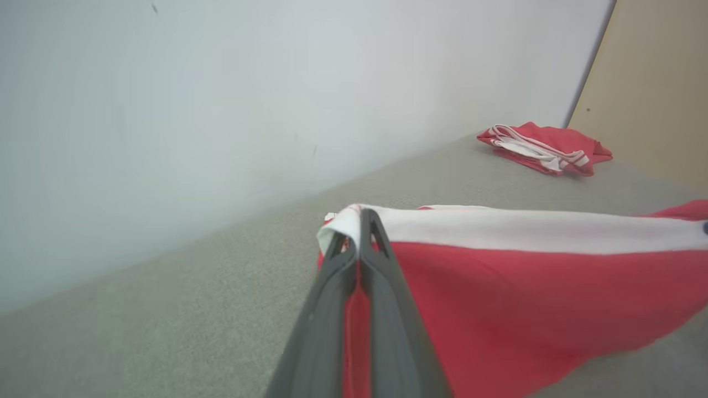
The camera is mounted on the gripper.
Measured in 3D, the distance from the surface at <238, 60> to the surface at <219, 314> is 0.371 meters.
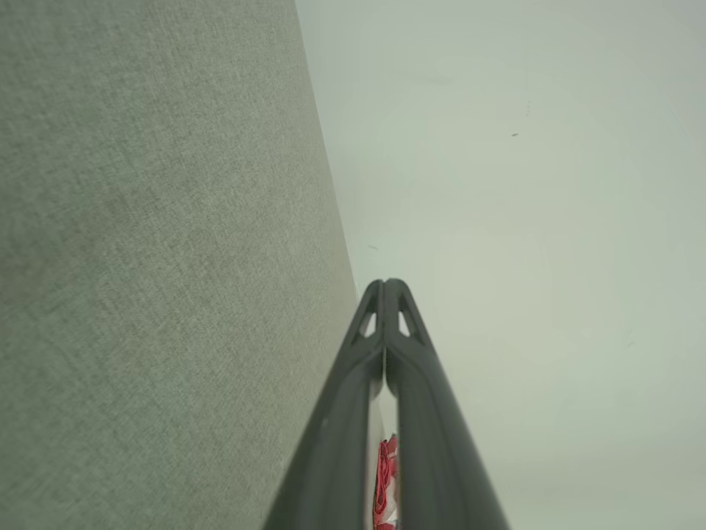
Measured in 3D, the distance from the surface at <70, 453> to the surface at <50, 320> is 0.051 meters.
